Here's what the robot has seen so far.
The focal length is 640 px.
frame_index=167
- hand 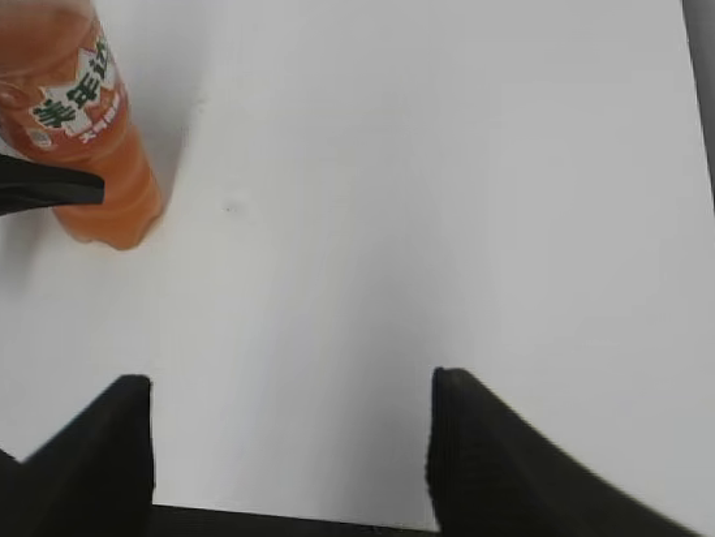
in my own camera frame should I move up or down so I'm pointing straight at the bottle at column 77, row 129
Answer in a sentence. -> To point straight at the bottle at column 77, row 129, the robot's hand shifts in its camera picture up.
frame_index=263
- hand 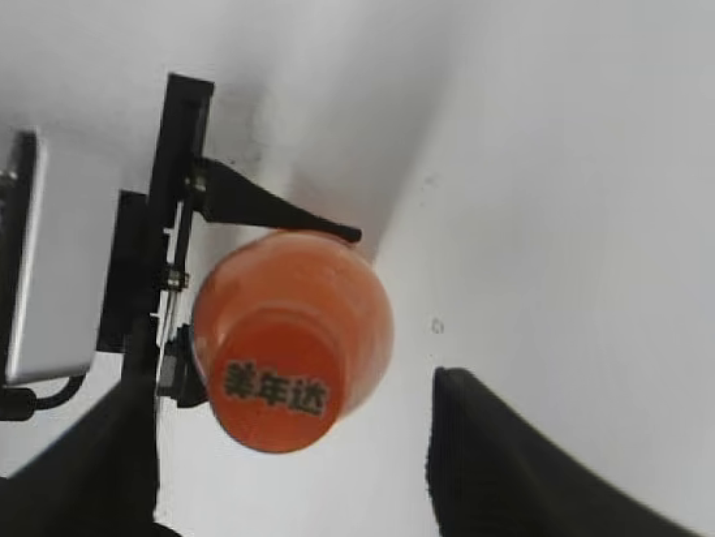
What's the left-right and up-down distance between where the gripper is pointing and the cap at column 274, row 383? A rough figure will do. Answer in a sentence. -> Lining up the fingers on the cap at column 274, row 383 means moving them 4mm left and 6mm up.
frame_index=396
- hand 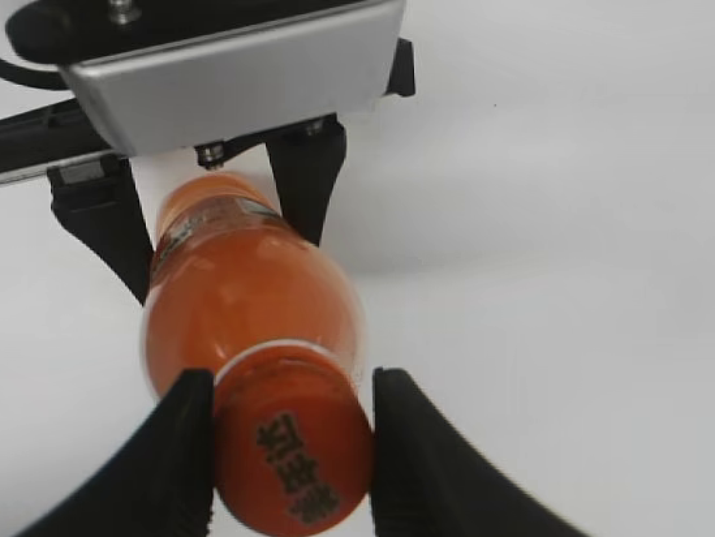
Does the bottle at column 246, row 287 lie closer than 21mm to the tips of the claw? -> no
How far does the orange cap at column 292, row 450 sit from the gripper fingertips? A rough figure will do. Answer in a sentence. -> Distance from the claw tips to the orange cap at column 292, row 450 is estimated at 16mm.
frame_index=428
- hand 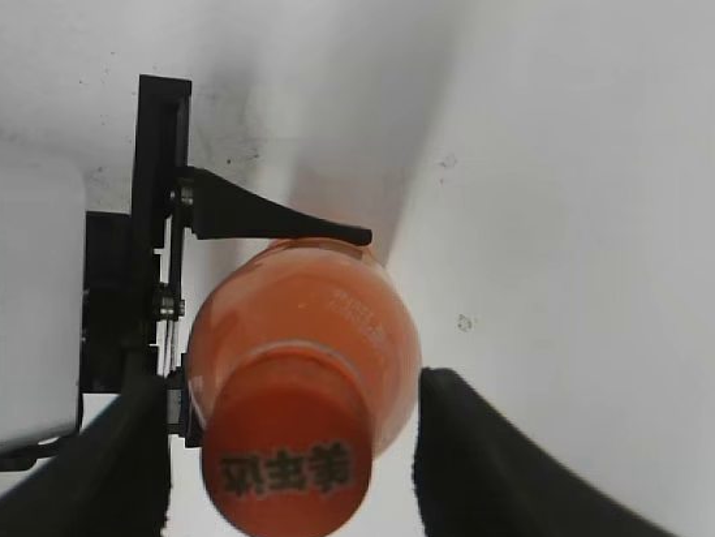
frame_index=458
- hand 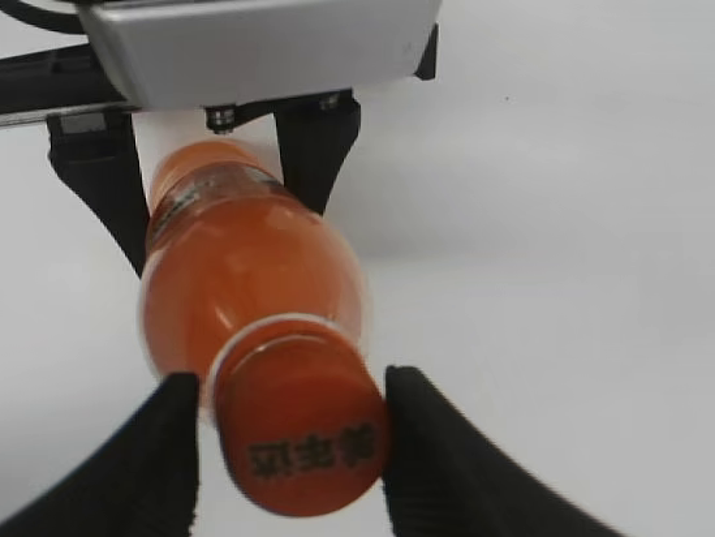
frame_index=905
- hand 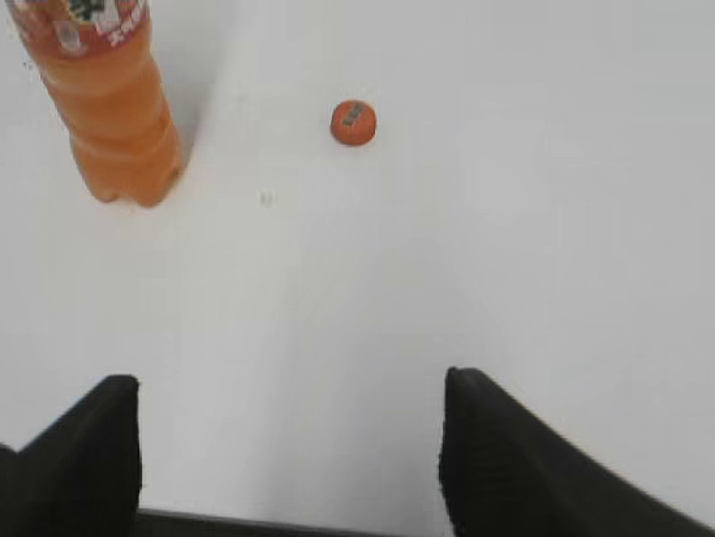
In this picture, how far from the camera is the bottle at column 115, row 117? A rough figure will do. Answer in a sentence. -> The depth of the bottle at column 115, row 117 is 314mm.
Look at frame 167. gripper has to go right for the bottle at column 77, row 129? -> no
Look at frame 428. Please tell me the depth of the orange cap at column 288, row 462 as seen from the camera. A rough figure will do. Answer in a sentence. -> The distance from the camera to the orange cap at column 288, row 462 is 98mm.
